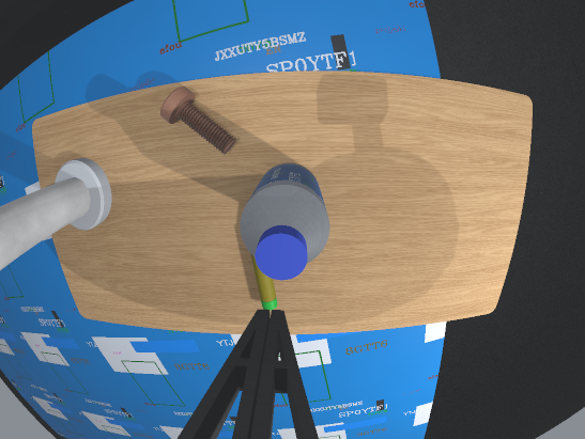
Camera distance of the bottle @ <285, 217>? 179 millimetres.
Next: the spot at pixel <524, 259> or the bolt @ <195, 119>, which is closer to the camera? The bolt @ <195, 119>.
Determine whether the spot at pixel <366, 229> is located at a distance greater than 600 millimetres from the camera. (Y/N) N.
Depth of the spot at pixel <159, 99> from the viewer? 271 millimetres.
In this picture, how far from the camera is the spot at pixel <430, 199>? 302 millimetres.
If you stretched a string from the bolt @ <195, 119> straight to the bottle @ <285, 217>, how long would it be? 148 millimetres.
